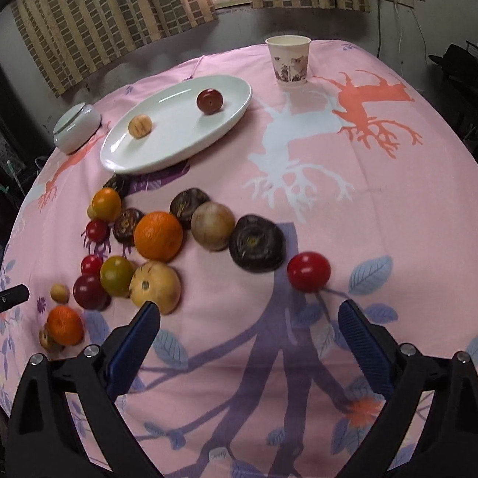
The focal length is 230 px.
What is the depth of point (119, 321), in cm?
18.9
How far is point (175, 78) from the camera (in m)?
0.424
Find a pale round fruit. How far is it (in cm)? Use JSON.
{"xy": [156, 282], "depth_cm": 16.9}
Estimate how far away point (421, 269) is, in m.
0.153
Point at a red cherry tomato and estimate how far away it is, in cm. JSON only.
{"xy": [309, 269], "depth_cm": 15.7}
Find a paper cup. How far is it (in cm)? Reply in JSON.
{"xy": [289, 50], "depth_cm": 24.8}
